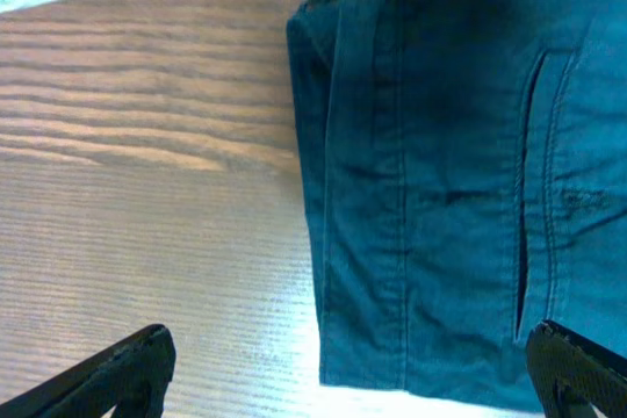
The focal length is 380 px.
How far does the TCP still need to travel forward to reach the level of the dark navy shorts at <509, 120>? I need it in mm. 131 mm
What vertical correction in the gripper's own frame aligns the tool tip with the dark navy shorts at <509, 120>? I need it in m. Up by 0.027 m
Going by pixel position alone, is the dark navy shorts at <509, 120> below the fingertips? No
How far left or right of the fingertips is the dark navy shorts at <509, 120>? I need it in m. Right by 0.085 m
